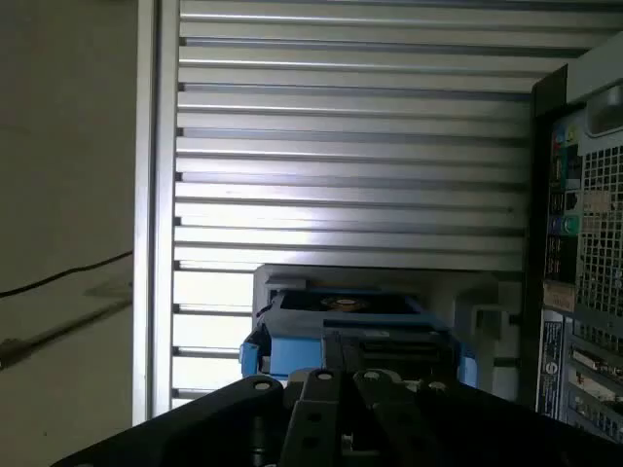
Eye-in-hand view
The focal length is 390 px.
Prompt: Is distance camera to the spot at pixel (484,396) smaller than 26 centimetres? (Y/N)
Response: Y

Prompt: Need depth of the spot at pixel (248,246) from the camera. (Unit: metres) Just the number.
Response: 0.343

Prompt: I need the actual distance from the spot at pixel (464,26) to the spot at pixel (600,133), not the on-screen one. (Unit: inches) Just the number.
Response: 5.9

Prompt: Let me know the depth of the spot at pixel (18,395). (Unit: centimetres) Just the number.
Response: 111.7

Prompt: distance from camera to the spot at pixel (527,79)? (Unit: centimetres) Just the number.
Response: 33.3

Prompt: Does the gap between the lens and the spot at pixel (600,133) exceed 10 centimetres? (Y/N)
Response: Y

